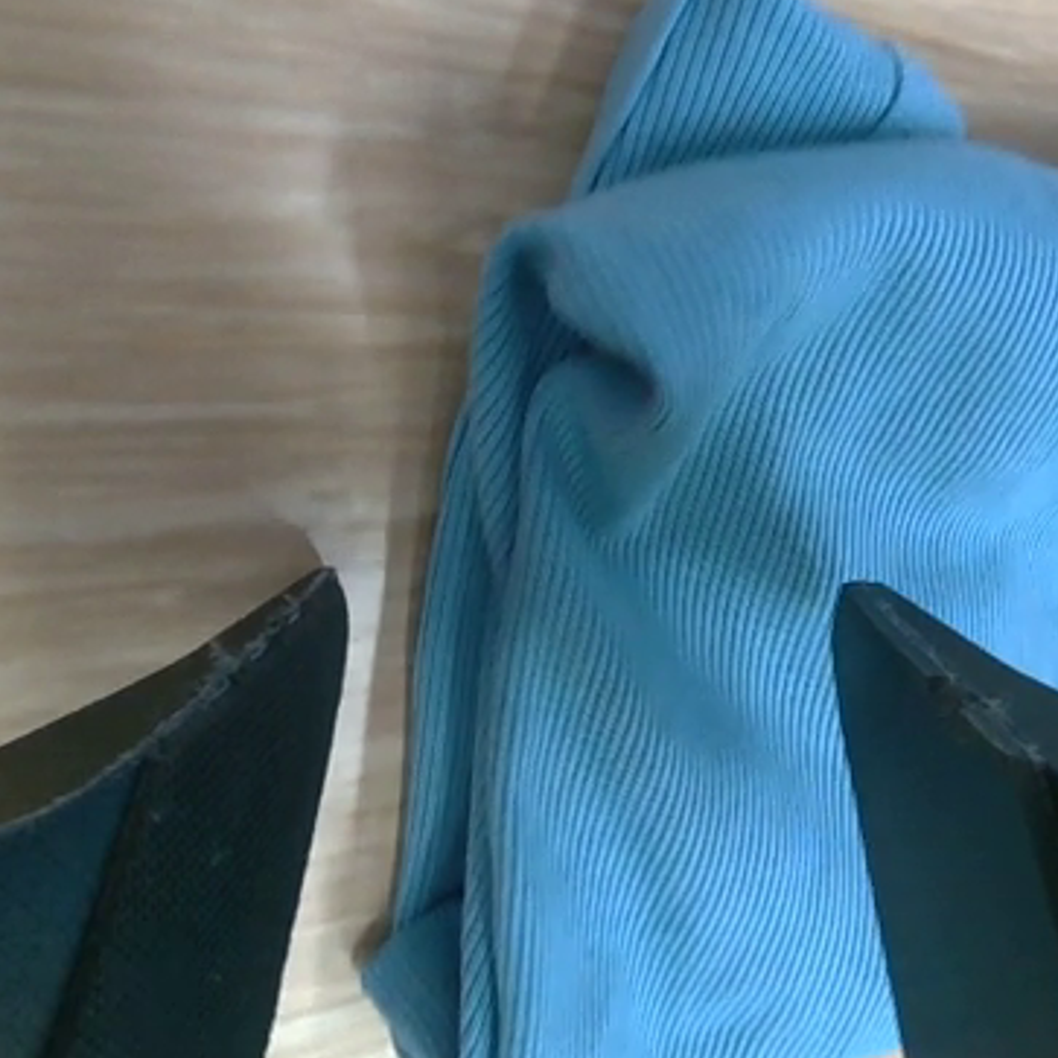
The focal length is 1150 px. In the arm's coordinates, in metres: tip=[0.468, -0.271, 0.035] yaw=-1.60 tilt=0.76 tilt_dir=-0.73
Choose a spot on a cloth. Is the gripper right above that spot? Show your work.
Cloth: at (814, 345)
Where the gripper would land: (595, 601)
Offset right in the picture ~ 0.028 m
Offset up in the picture ~ 0.032 m
Picture right, in the arm's axes = (cos(yaw), sin(yaw)) = (cos(-1.60), sin(-1.60)) = (-0.029, -1.000)
Picture up, in the arm's axes = (-sin(yaw), cos(yaw)) = (1.000, -0.029)
Move = offset right * picture right + offset up * picture up = 0.028 * (-0.029, -1.000) + 0.032 * (1.000, -0.029) = (0.031, -0.029) m
New position = tip + move = (0.468, -0.271) + (0.031, -0.029) = (0.499, -0.300) m
Length of the move = sqrt(0.031**2 + (-0.029)**2) = 0.042 m
Lined up (within 0.02 m)? 0.042 >= 0.02, so no
